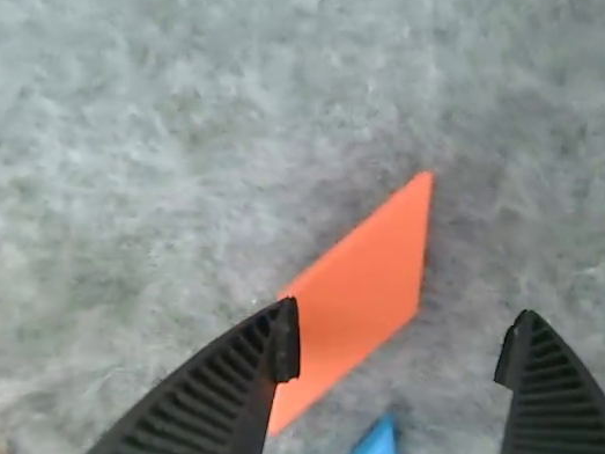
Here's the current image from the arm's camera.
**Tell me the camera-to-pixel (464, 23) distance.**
Around 5.1 inches.

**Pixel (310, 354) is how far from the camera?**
Around 5.1 inches.

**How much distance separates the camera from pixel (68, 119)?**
Around 5.4 inches.

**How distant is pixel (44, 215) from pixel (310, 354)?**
Around 3.0 inches.

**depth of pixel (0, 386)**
Around 5.5 inches.

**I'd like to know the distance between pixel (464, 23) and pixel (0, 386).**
Around 5.9 inches.

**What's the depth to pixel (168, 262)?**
Around 5.4 inches.

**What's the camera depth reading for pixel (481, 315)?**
Around 5.3 inches.

